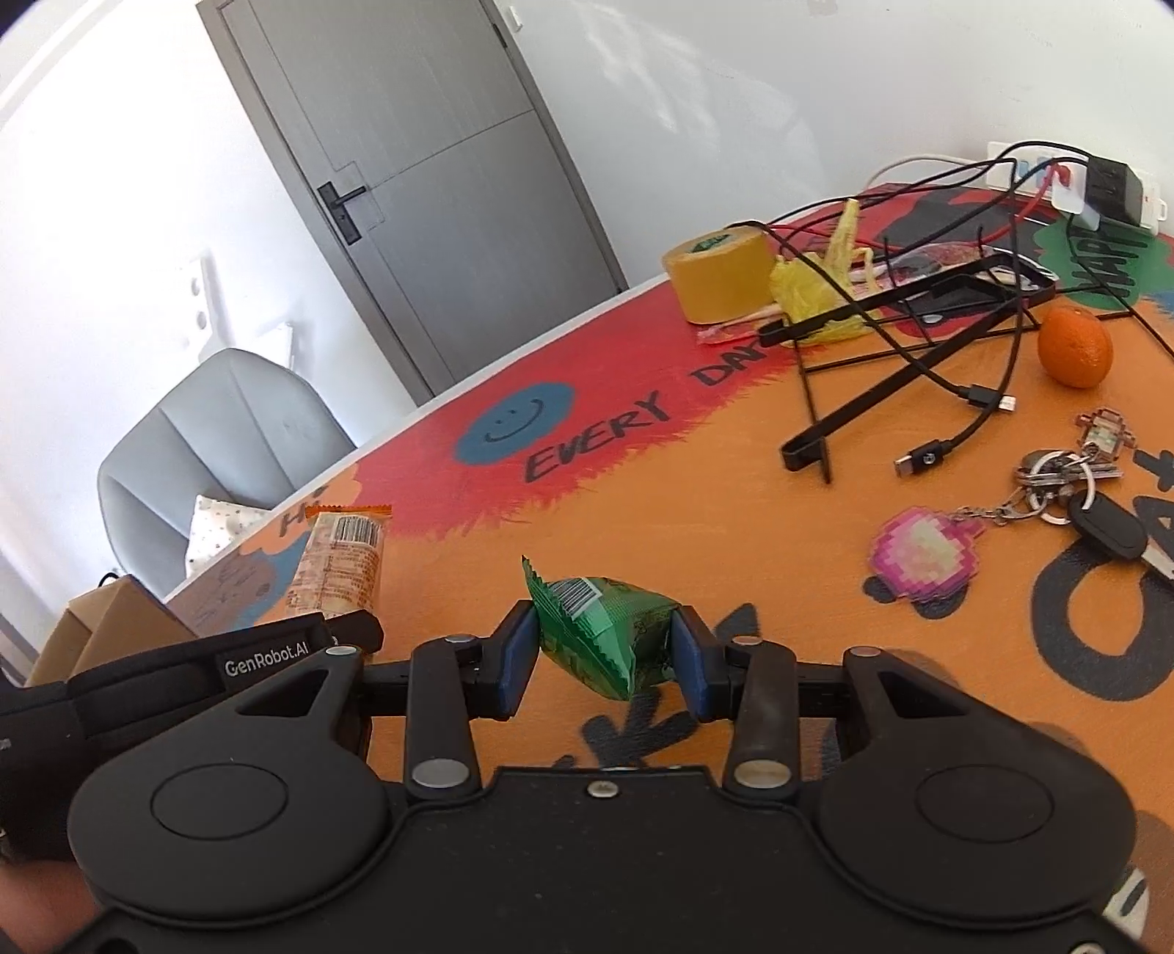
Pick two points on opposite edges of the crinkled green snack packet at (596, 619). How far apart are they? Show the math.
Physical span ≈ 2.6 cm
Edge pixels: (581, 682), (607, 578)
Apparent span = √((607 − 581)² + (682 − 578)²) = 107 px
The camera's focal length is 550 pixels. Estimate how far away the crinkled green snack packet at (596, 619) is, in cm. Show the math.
Depth = focal length × physical span / apparent span = 550 × 2.6 / 107 = 13.4 cm
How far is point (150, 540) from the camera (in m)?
0.67
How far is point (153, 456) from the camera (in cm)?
71.9
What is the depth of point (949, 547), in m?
0.17
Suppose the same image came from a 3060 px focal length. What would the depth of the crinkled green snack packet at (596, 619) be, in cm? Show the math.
Depth = focal length × physical span / apparent span = 3060 × 2.6 / 107 = 74.4 cm
